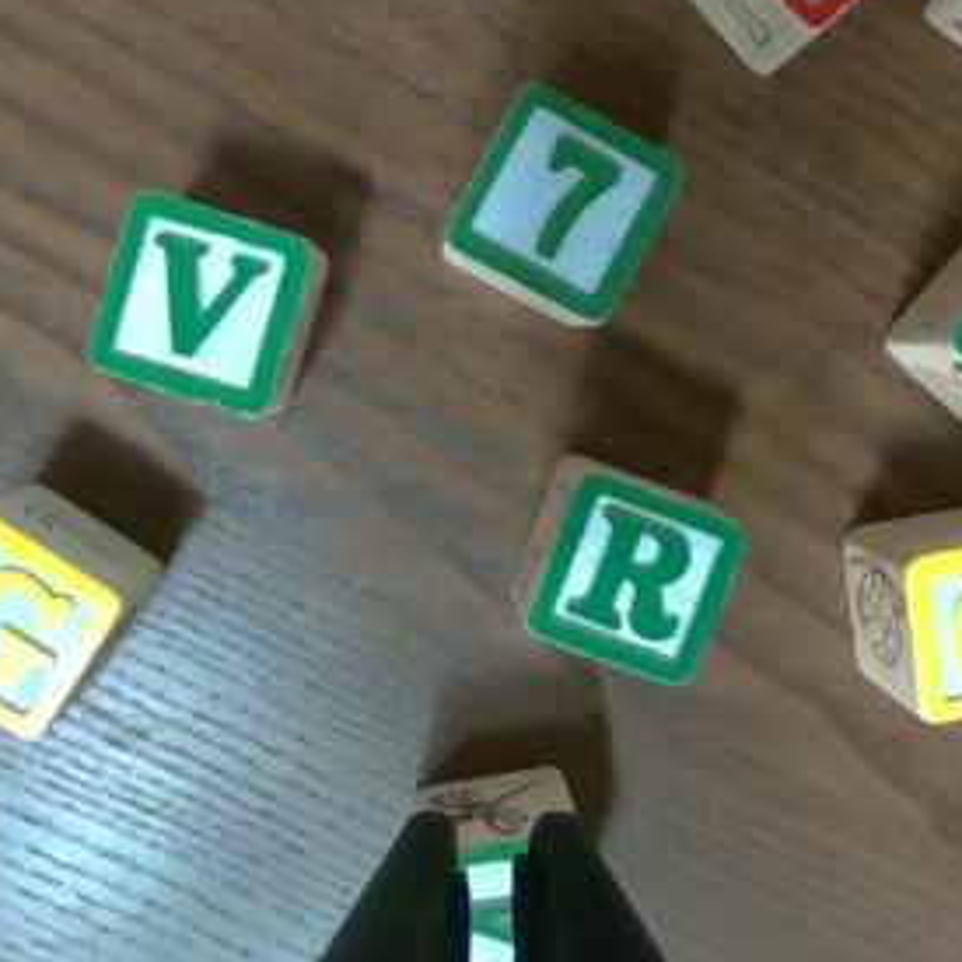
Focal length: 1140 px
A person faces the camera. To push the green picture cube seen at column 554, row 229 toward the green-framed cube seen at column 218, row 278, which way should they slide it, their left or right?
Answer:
Right
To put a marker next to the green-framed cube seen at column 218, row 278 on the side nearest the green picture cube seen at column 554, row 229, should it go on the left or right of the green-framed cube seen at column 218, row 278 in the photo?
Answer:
Right
